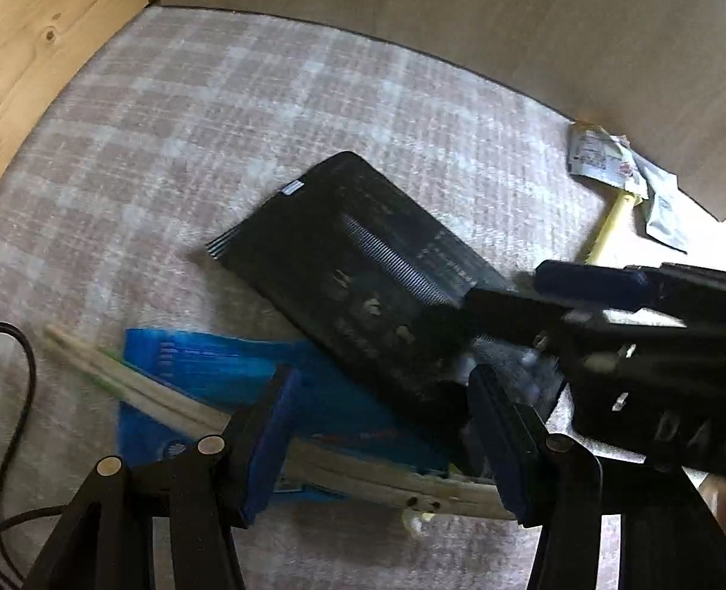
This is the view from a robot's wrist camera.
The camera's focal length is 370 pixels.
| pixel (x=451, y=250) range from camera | 5.6 inches |
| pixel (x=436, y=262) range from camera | 5.5 inches |
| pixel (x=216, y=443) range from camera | 3.1 inches |
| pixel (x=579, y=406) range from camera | 3.2 inches |
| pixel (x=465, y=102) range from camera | 7.3 inches |
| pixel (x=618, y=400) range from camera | 2.7 inches |
